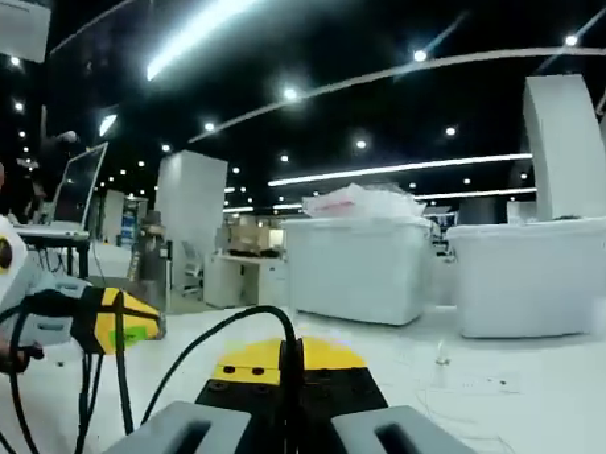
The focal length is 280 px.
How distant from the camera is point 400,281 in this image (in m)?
0.64

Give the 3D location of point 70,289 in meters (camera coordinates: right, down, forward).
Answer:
(-0.191, 0.057, 0.167)

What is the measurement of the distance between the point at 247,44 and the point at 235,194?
140.58 inches

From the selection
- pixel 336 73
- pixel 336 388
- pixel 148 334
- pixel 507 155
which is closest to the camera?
pixel 336 388

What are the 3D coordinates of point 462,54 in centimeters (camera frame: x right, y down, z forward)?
(157.3, -163.4, 199.9)

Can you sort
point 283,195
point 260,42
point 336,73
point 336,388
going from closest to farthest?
point 336,388 < point 260,42 < point 336,73 < point 283,195

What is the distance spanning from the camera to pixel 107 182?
4748mm

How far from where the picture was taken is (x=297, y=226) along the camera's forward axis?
2.673 ft

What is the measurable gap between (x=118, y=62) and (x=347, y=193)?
750 mm

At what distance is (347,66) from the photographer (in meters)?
2.73

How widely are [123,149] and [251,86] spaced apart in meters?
3.42

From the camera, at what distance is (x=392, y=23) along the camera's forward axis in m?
2.00

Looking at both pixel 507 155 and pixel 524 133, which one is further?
pixel 507 155

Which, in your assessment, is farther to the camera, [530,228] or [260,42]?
[260,42]

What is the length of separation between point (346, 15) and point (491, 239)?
2.50m

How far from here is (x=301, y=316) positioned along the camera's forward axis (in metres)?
0.79

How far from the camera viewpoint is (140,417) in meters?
0.21

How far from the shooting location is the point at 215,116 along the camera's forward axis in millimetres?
4049

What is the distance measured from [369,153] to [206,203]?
3.23 meters

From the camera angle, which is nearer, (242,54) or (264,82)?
(242,54)

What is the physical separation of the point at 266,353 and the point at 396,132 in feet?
15.18

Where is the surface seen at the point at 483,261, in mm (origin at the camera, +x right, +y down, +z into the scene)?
(367, 79, 480)

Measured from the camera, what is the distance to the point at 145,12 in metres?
0.48
